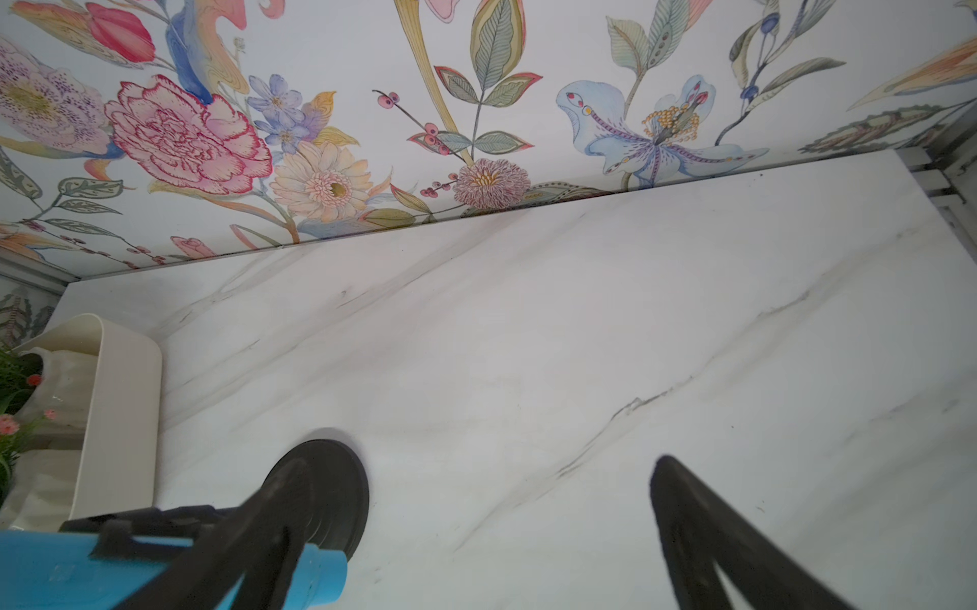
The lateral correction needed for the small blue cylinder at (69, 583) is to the left.
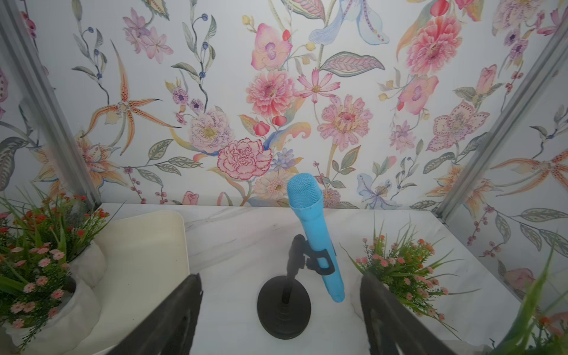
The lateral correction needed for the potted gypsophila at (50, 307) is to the left.
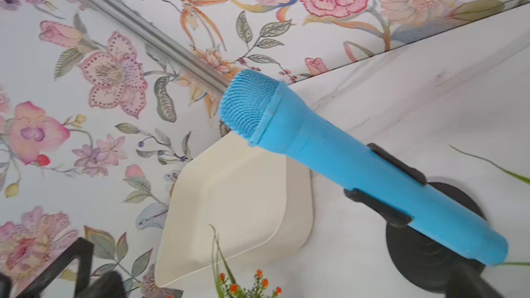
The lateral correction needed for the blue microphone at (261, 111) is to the left.
